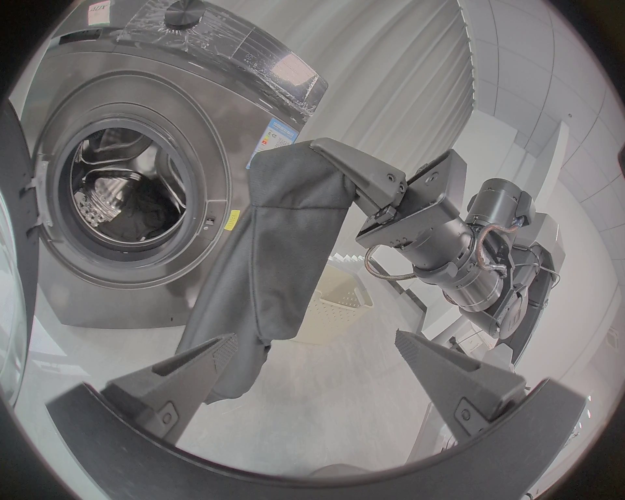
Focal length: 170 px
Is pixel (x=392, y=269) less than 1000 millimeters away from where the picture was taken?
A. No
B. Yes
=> A.
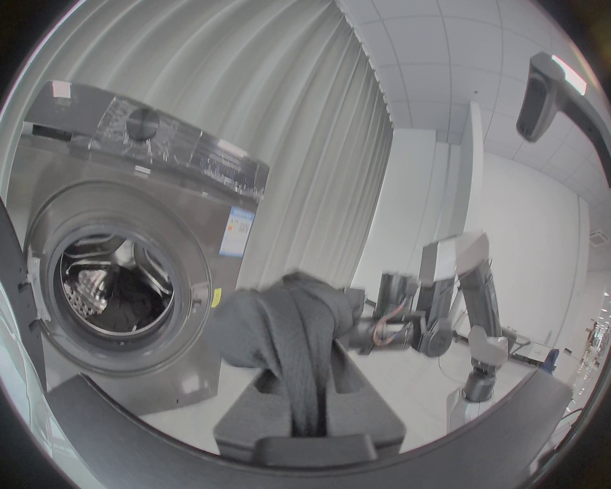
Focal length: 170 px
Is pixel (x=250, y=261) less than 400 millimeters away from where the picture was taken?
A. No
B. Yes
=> A.
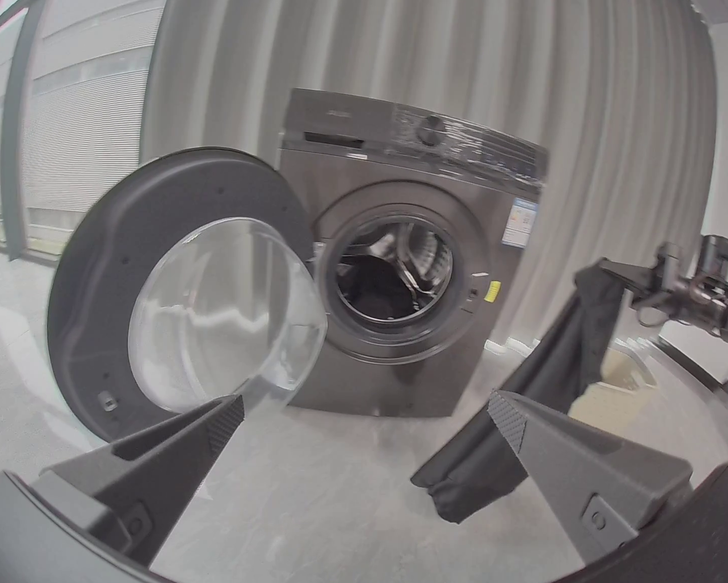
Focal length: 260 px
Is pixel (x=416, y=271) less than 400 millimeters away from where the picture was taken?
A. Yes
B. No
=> B.
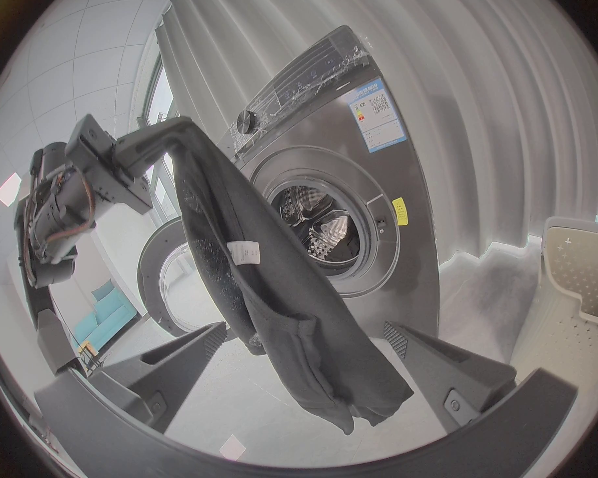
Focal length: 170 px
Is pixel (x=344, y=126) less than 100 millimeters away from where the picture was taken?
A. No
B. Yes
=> A.
